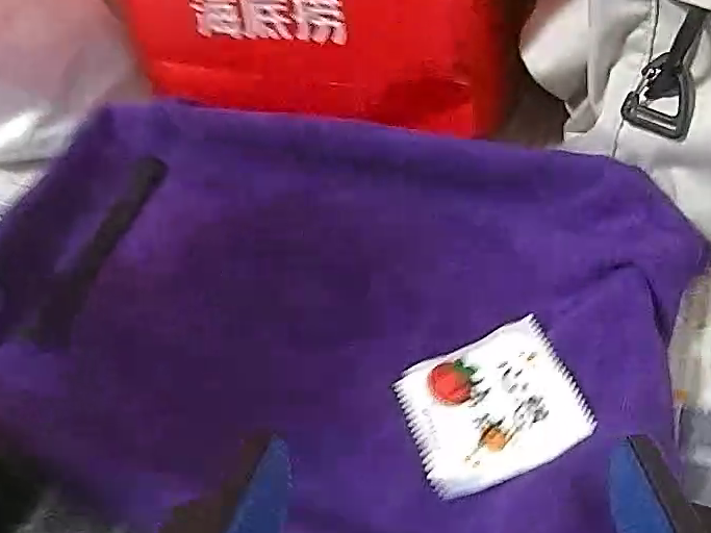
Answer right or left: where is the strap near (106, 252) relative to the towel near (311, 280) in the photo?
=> left
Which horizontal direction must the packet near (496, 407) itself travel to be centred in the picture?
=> left
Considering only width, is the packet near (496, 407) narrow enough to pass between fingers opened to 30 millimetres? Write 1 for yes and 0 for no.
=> 0
